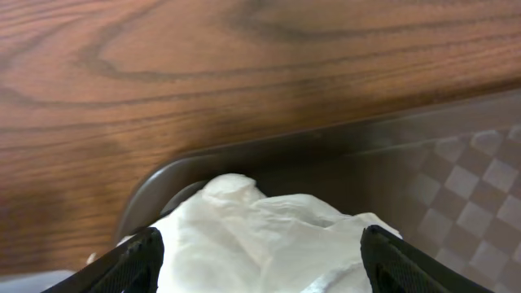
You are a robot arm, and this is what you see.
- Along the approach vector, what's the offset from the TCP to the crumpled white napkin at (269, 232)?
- 28 mm
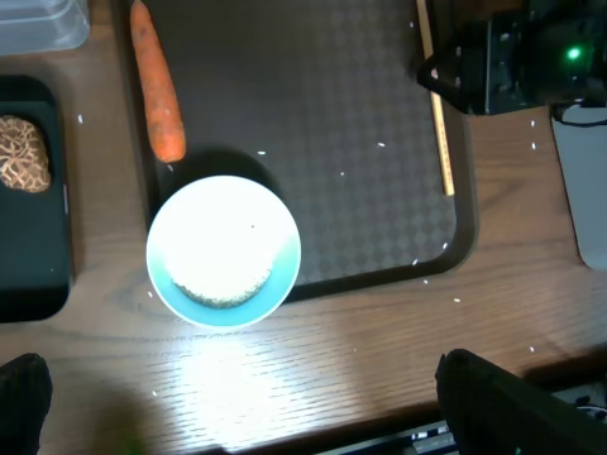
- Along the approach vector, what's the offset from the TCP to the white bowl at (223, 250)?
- 240 mm
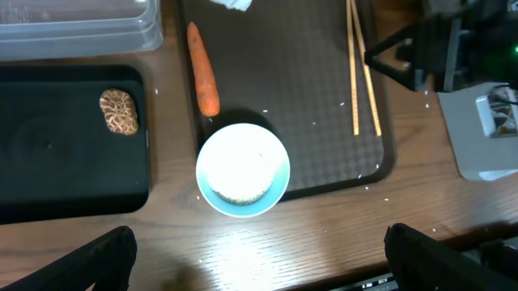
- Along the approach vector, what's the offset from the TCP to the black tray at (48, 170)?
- 222 mm
